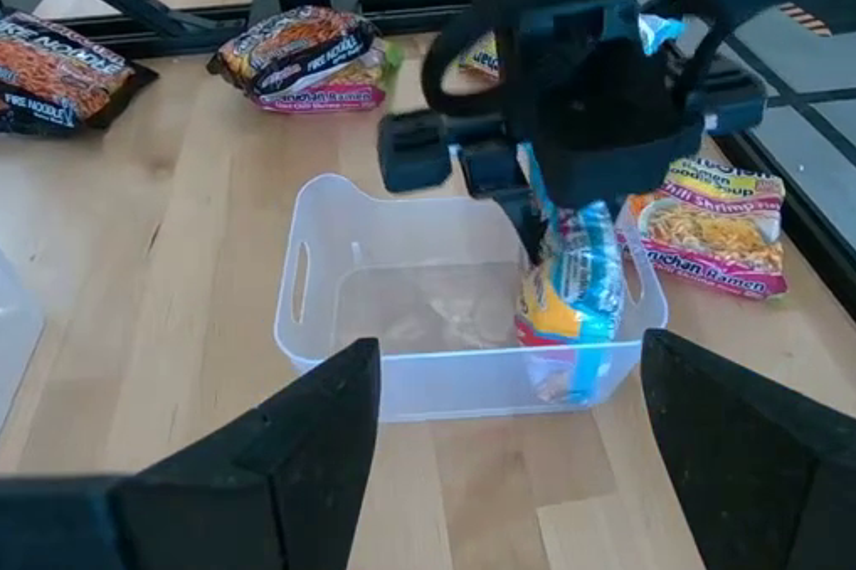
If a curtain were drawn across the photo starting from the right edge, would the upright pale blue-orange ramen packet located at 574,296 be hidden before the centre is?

yes

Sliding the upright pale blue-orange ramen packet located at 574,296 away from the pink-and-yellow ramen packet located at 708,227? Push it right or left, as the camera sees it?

left

